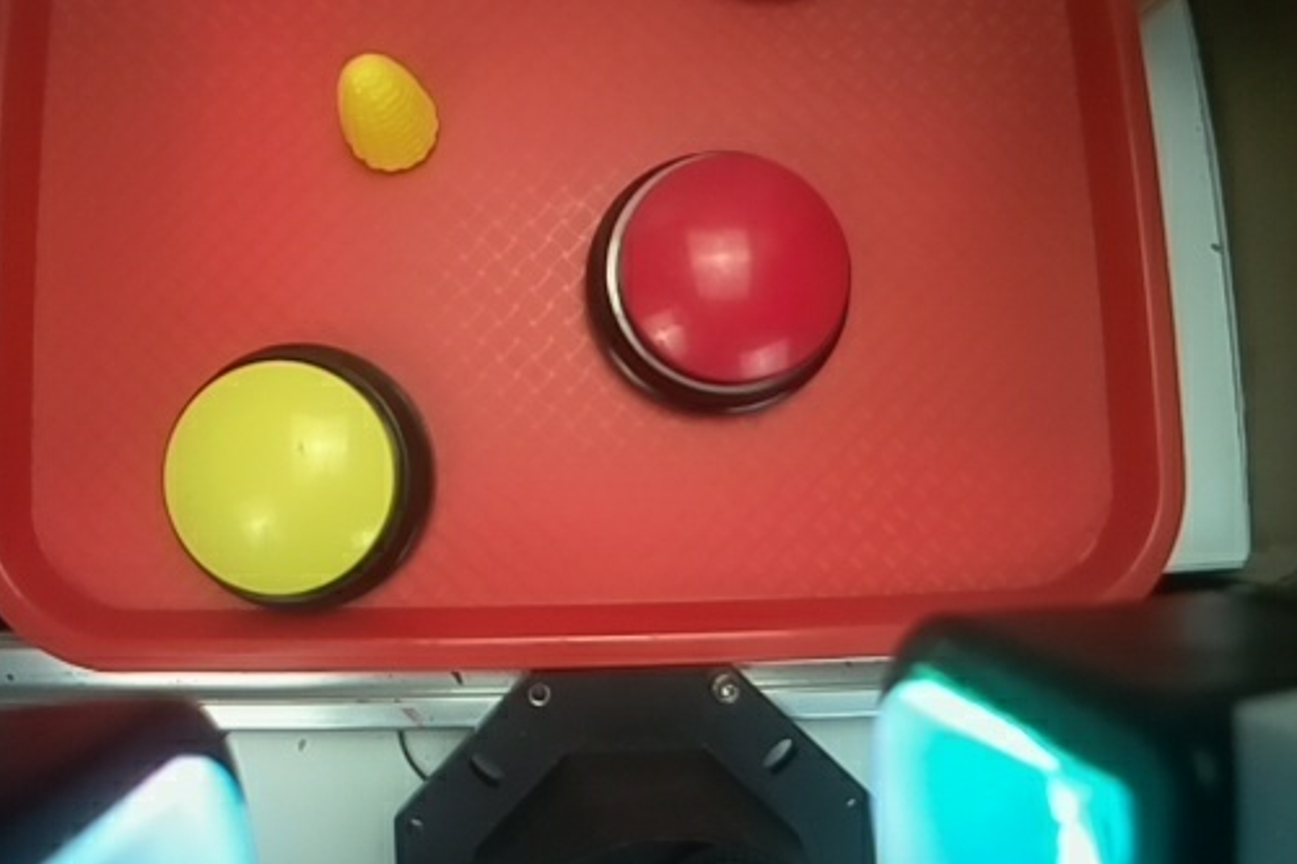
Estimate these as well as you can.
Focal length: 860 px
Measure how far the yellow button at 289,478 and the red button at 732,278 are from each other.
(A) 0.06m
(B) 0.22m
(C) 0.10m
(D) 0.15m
D
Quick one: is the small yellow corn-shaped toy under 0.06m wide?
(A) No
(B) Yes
B
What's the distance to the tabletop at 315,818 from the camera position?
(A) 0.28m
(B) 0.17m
A
